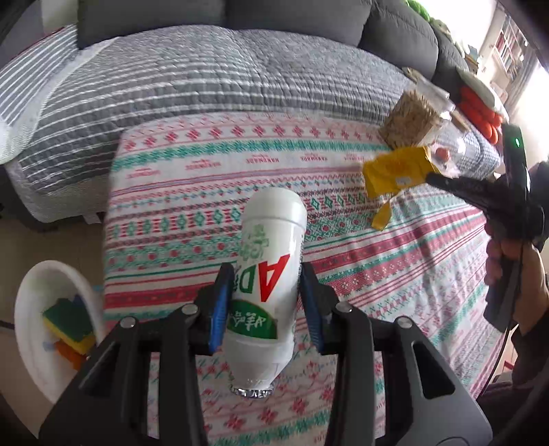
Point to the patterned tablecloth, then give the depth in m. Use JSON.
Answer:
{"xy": [206, 165], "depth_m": 0.227}

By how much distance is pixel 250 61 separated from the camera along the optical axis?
326mm

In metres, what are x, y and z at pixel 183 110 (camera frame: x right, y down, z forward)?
(-0.119, -0.152, 0.261)

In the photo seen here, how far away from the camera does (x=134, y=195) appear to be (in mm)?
193

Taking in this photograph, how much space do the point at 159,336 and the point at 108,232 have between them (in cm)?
16.0

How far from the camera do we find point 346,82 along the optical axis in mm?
332

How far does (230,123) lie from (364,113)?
0.871ft

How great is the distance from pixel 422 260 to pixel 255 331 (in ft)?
0.822

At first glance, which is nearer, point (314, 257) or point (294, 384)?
point (294, 384)

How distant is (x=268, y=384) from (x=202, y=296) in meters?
0.061

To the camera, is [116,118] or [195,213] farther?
[116,118]

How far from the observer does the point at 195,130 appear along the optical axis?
24.0 cm

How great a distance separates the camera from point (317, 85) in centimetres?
31.1

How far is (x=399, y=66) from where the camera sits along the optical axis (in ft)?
2.095

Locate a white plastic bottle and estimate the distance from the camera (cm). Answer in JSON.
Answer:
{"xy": [268, 274], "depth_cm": 9.7}

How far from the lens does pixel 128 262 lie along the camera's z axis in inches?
6.29

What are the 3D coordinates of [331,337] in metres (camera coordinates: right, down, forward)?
(0.024, 0.044, 0.065)

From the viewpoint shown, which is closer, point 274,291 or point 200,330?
point 200,330

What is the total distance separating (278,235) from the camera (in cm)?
10.5
